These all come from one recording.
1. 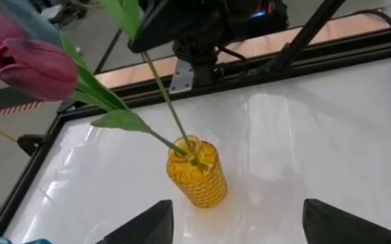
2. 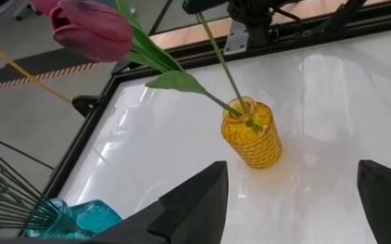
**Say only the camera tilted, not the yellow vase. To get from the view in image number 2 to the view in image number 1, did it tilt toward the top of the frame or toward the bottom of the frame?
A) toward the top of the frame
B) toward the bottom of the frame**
A

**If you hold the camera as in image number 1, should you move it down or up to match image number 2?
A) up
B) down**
B

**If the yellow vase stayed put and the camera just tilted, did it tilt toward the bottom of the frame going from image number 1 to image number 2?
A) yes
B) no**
A

